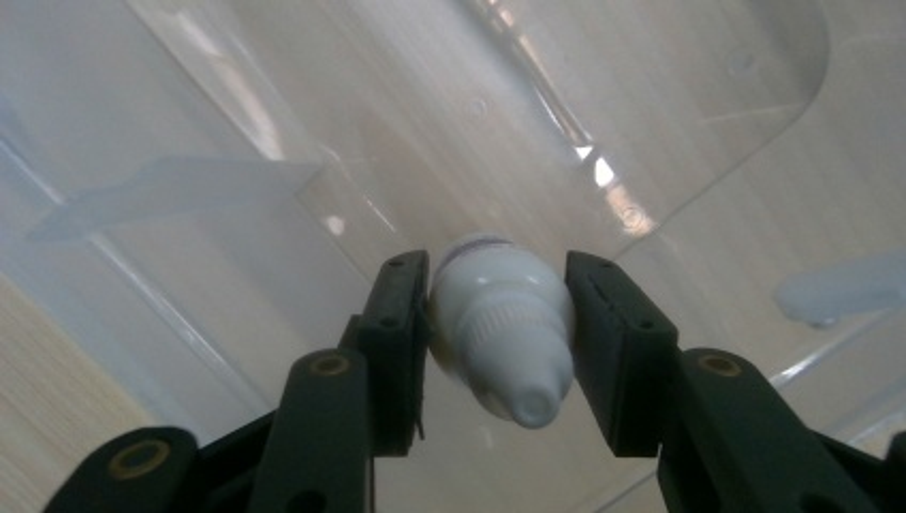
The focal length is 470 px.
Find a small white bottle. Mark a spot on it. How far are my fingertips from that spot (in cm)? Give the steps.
Where the fingertips would meet: pixel (488, 283), depth ≈ 11.2 cm
Small white bottle: pixel (501, 302), depth ≈ 8.4 cm
Forward = object depth - fingertip depth = 8.4 - 11.2 = -2.8 cm
Right of the fingertips ≈ 0.0 cm
Down from the fingertips ≈ 0.2 cm
Straight-line distance = √(forward² + right² + down²) = √((-2.8)² + 0.0² + 0.2²) = 2.8 cm
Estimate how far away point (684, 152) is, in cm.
16.3
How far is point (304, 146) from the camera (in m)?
0.162
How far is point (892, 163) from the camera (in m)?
0.164
